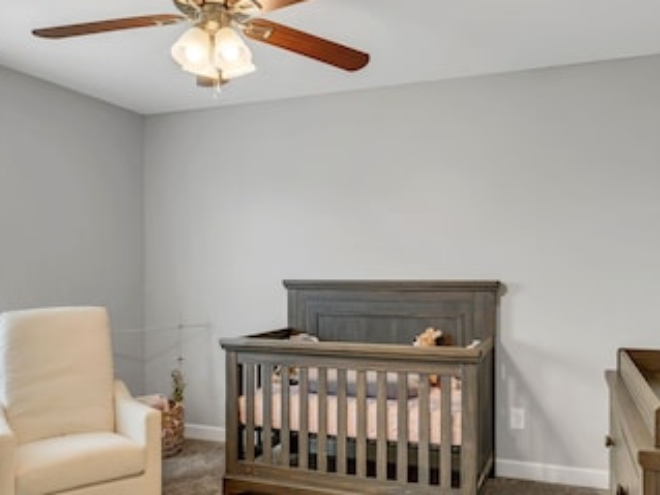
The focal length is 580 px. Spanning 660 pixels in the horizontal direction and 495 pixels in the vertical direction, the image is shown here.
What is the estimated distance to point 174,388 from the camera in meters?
4.28

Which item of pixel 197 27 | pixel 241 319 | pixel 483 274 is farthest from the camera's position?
pixel 241 319

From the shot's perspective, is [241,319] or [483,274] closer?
[483,274]

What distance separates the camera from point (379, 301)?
12.1ft

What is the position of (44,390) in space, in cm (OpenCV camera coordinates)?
(-141, 72, 295)

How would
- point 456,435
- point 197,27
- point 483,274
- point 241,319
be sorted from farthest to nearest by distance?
1. point 241,319
2. point 483,274
3. point 456,435
4. point 197,27

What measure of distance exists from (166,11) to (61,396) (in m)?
1.93

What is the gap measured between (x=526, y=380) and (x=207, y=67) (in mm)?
2464

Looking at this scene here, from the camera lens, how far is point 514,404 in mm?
3364

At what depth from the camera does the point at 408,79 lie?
3.63 meters

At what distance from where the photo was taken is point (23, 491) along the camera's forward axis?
2438 mm

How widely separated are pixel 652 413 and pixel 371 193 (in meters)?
2.85

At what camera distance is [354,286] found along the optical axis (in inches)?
148

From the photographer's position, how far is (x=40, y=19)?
2849 millimetres

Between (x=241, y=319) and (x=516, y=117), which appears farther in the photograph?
(x=241, y=319)

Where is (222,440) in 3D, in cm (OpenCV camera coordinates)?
(-77, 140, 419)

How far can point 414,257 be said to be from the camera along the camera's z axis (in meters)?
3.65

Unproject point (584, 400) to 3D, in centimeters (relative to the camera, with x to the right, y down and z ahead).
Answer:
(147, 88, 319)

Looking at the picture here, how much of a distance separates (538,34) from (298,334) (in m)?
2.29

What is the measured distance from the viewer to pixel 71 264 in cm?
393

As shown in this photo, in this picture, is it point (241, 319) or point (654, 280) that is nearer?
point (654, 280)

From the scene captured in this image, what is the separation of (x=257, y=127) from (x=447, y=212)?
153cm

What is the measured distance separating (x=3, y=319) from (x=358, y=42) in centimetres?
229
